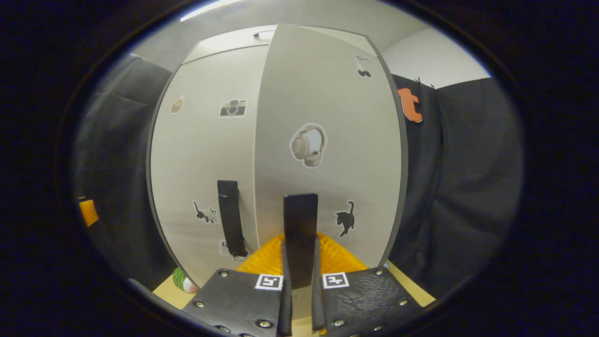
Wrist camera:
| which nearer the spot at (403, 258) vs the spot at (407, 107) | The spot at (407, 107) |
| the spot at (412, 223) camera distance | 0.21 metres |
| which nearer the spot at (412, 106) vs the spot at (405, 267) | The spot at (412, 106) |
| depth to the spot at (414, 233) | 0.22 metres |
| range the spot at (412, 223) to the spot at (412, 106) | 0.24 metres |
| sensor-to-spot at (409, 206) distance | 0.20 metres |
